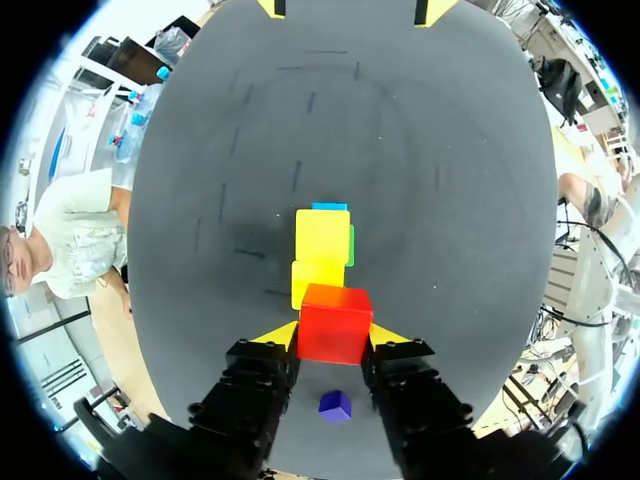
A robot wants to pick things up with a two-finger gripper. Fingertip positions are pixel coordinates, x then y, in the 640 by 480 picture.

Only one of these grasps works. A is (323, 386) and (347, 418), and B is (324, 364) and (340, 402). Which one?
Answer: A

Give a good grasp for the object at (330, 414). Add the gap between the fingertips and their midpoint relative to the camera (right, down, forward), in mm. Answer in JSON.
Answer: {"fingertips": [[312, 410], [363, 396]], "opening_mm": 74, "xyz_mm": [9, 209, 217]}

